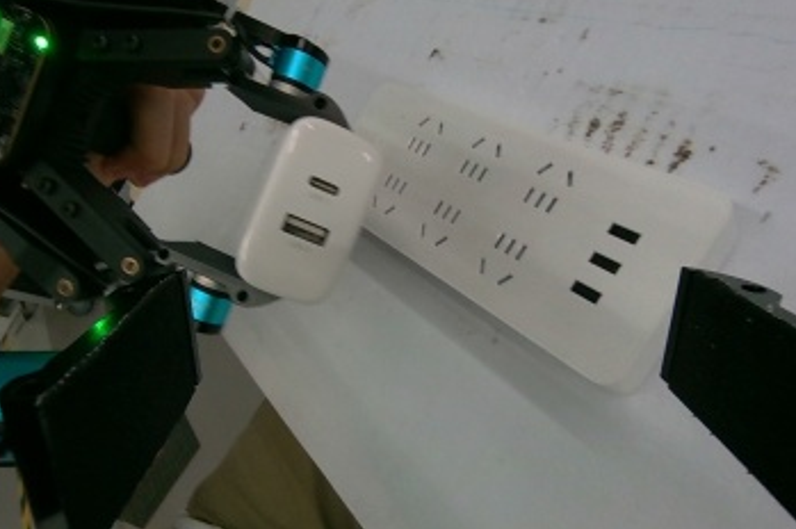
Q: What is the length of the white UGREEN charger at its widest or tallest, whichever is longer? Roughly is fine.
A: 5cm
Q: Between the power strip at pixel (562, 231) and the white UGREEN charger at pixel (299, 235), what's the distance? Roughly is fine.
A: 13cm
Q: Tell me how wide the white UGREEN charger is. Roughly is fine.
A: 3cm
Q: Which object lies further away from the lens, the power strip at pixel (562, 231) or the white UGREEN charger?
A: the power strip
